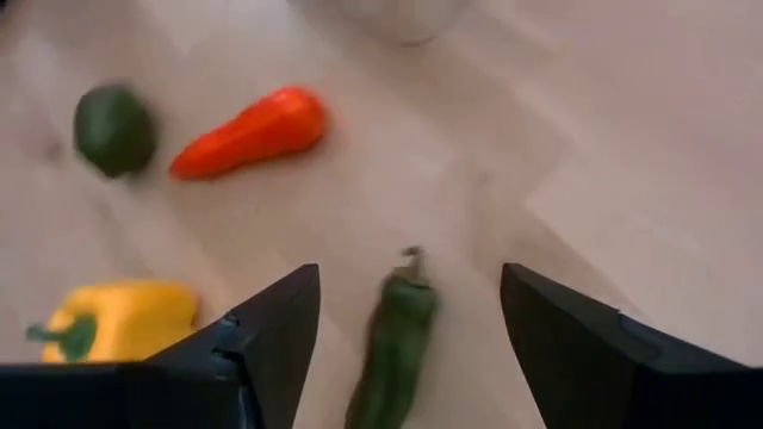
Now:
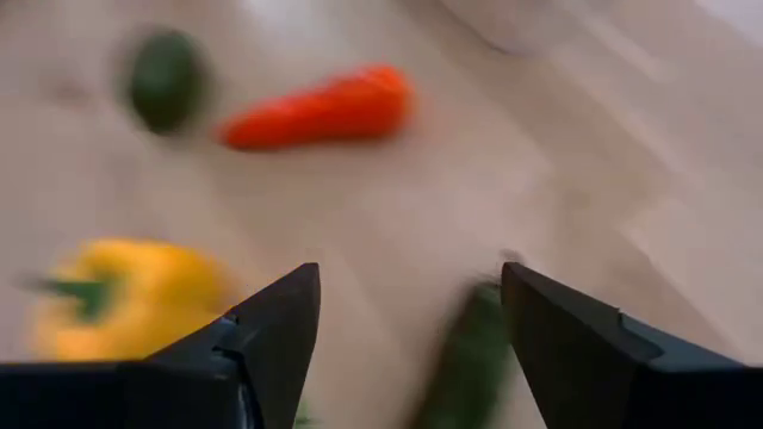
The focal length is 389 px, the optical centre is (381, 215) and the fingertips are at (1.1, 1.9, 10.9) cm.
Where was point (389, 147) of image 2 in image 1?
[313, 158]
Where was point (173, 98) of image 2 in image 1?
[120, 145]
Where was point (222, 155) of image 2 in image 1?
[176, 189]
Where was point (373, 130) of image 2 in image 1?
[296, 145]
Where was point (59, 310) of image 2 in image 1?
[53, 351]
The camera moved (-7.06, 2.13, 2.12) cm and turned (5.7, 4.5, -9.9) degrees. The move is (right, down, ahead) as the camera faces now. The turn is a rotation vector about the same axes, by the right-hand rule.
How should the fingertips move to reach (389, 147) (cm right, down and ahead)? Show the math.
Same point in image 1: (313, 158)
Lens distortion: small
With the camera's turn undone = (313, 158) rotated by (-5.7, -4.5, 9.9) degrees = (290, 183)
Parallax in x = 290 - 389 = -99 px
Pixels from centre = 290 - 381 = -91 px
Depth = (focal length * move right - pixels from centre * move ahead) / parallax = (389 * (-7.06) - (-91) * 2.12) / (-99) = (-2746.34 - (-192.92)) / (-99) = -2553.42 / (-99) = 25.8 cm
Right of the camera = (x - centre x) * depth / focal length = (389 - 381) * 25.8 / 389 = 0.5 cm
Down from the camera = (y - centre y) * depth / focal length = (147 - 215) * 25.8 / 389 = -4.5 cm
Offset = (right, down, depth) - fingertips = (0.5, -4.5, 25.8) - (1.1, 1.9, 10.9) = (-0.6, -6.4, 14.9) cm
Between the fingers? no
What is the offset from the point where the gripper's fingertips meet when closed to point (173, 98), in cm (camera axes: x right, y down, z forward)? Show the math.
Same point in image 1: (120, 145)
Lens distortion: small
With the camera's turn undone = (120, 145) rotated by (-5.7, -4.5, 9.9) degrees = (93, 133)
Parallax in x = 93 - 173 = -80 px
Pixels from centre = 93 - 381 = -288 px
Depth = (focal length * move right - pixels from centre * move ahead) / parallax = (389 * (-7.06) - (-288) * 2.12) / (-80) = (-2746.34 - (-610.56)) / (-80) = -2135.78 / (-80) = 26.7 cm
Right of the camera ~ -14.4 cm
Down from the camera ~ -8.2 cm
Offset = (right, down, depth) - fingertips = (-14.4, -8.2, 26.7) - (1.1, 1.9, 10.9) = (-15.5, -10.1, 15.8) cm
Between the fingers? no
